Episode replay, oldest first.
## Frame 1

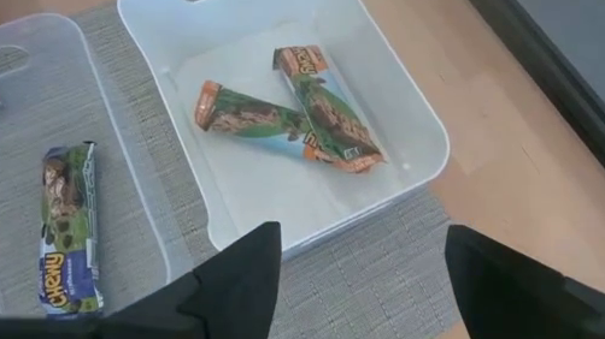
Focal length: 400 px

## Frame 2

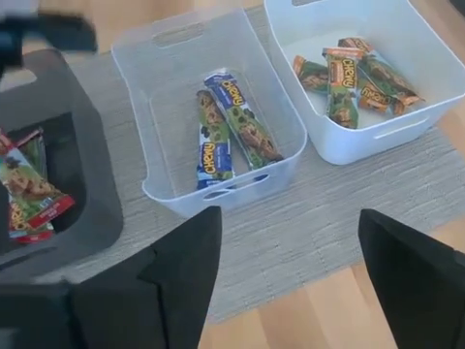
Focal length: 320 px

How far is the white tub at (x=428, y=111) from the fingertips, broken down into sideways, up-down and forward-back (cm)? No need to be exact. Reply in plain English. 13 cm to the right, 1 cm up and 17 cm forward, relative to the hand.
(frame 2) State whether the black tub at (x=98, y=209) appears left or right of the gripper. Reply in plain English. Left, that's it.
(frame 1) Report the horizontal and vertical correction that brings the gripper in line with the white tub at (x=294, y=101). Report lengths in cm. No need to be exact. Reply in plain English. You'd go 4 cm to the left and 1 cm up.
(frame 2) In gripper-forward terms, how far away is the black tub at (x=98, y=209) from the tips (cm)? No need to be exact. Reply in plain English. That'd be 14 cm.
